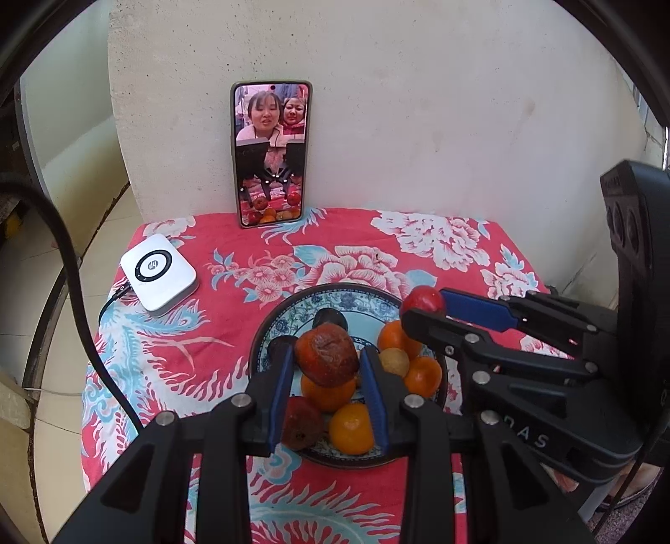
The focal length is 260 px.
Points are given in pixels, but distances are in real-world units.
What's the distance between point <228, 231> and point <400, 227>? Approximately 212 millimetres.
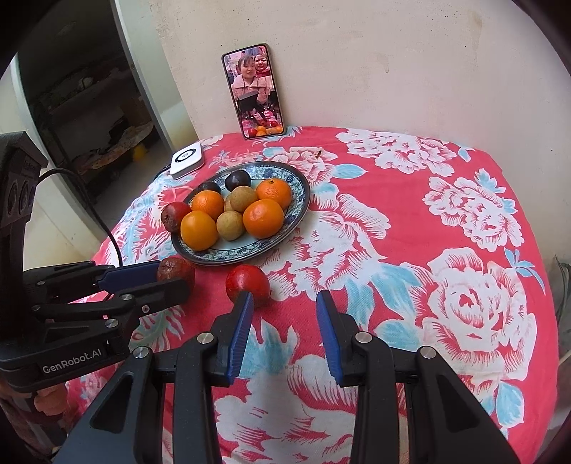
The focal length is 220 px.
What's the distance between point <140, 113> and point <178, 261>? Approximately 3307 millimetres.
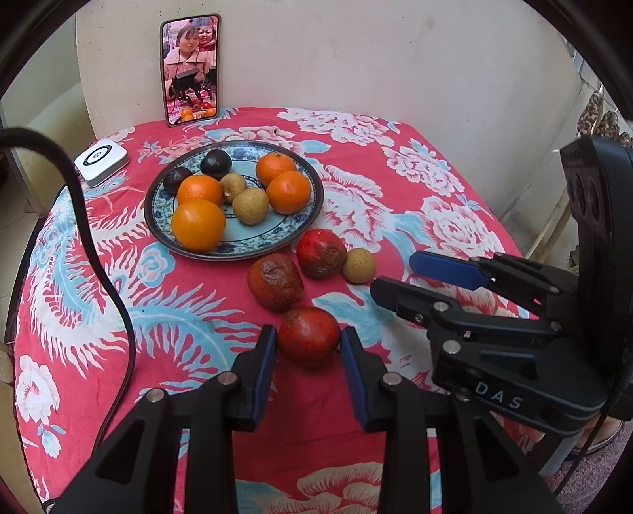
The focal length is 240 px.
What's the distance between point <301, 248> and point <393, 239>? Approximately 92 millimetres.
